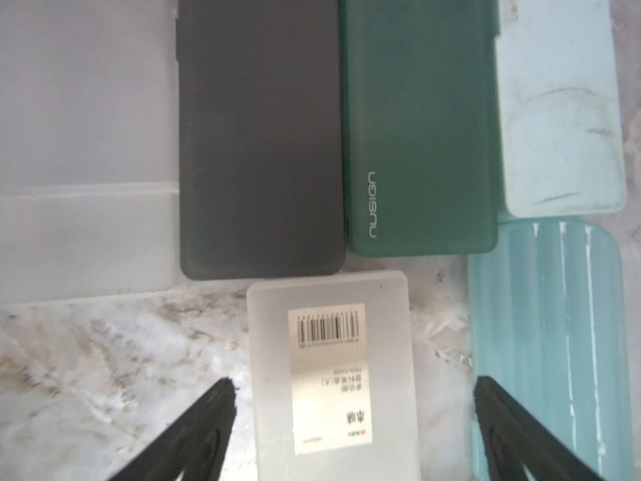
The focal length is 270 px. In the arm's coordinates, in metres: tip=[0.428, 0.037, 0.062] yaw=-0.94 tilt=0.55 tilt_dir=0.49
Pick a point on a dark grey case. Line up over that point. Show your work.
Dark grey case: pixel (259, 145)
Where the gripper would land: (352, 368)
Gap right in the image ≈ -0.041 m
Gap up in the image ≈ 0.088 m
Image right, in the arm's axes = (cos(yaw), sin(yaw)) = (cos(-0.94), sin(-0.94)) = (0.590, -0.808)
Image up, in the arm's axes = (-sin(yaw), cos(yaw)) = (0.808, 0.590)
Move = gap right · image right + gap up · image up = -0.041 · (0.590, -0.808) + 0.088 · (0.808, 0.590) = (0.047, 0.085) m
Goal = tip + move = (0.428, 0.037) + (0.047, 0.085) = (0.475, 0.122) m
Distance to move = √(0.047² + 0.085²) = 0.097 m
Lined up to begin with (within 0.02 m)? 0.097 ≥ 0.02, so no
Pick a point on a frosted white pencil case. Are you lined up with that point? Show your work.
Frosted white pencil case: pixel (330, 375)
Where the gripper would land: (352, 368)
Gap right in the image ≈ -0.010 m
Gap up in the image ≈ -0.003 m
Image right, in the arm's axes = (cos(yaw), sin(yaw)) = (cos(-0.94), sin(-0.94)) = (0.590, -0.808)
Image up, in the arm's axes = (-sin(yaw), cos(yaw)) = (0.808, 0.590)
Move = gap right · image right + gap up · image up = -0.010 · (0.590, -0.808) + (-0.003) · (0.808, 0.590) = (-0.008, 0.006) m
Goal = tip + move = (0.428, 0.037) + (-0.008, 0.006) = (0.420, 0.043) m
Distance to move = √((-0.008)² + 0.006²) = 0.010 m
Lined up (within 0.02 m)? 0.010 < 0.02, so yes
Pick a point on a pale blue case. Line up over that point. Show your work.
Pale blue case: pixel (560, 104)
Where the gripper would land: (352, 368)
Gap right in the image ≈ 0.098 m
Gap up in the image ≈ 0.113 m
Image right, in the arm's axes = (cos(yaw), sin(yaw)) = (cos(-0.94), sin(-0.94)) = (0.590, -0.808)
Image up, in the arm's axes = (-sin(yaw), cos(yaw)) = (0.808, 0.590)
Move = gap right · image right + gap up · image up = 0.098 · (0.590, -0.808) + 0.113 · (0.808, 0.590) = (0.149, -0.013) m
Goal = tip + move = (0.428, 0.037) + (0.149, -0.013) = (0.577, 0.024) m
Distance to move = √(0.149² + (-0.013)²) = 0.150 m
Lined up to begin with (within 0.02 m)? 0.150 ≥ 0.02, so no
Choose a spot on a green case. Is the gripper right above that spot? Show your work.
Green case: pixel (418, 124)
Where the gripper would land: (352, 368)
Gap right in the image ≈ 0.027 m
Gap up in the image ≈ 0.100 m
Image right, in the arm's axes = (cos(yaw), sin(yaw)) = (cos(-0.94), sin(-0.94)) = (0.590, -0.808)
Image up, in the arm's axes = (-sin(yaw), cos(yaw)) = (0.808, 0.590)
Move = gap right · image right + gap up · image up = 0.027 · (0.590, -0.808) + 0.100 · (0.808, 0.590) = (0.097, 0.037) m
Goal = tip + move = (0.428, 0.037) + (0.097, 0.037) = (0.525, 0.074) m
Distance to move = √(0.097² + 0.037²) = 0.104 m
Lined up (within 0.02 m)? 0.104 ≥ 0.02, so no
